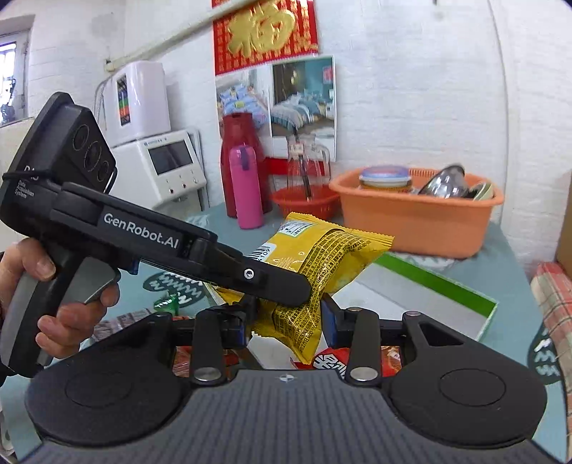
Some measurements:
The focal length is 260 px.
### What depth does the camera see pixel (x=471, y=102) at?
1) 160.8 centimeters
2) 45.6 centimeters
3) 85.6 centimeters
2)

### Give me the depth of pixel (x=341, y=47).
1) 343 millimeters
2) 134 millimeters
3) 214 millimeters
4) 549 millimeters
4)

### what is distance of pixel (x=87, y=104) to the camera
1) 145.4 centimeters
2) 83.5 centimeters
2)

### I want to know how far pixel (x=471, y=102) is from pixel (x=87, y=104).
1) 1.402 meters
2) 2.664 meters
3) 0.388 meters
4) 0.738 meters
1)

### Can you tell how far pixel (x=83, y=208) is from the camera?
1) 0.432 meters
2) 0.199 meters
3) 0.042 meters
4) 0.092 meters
4)

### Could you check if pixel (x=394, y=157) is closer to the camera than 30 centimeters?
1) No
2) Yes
1)

